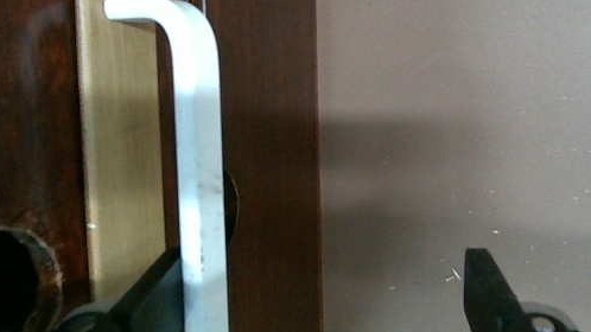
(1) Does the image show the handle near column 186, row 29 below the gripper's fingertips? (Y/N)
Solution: N.
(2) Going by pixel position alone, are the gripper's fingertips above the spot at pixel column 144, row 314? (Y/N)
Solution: Y.
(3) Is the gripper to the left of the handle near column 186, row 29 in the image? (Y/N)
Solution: N.
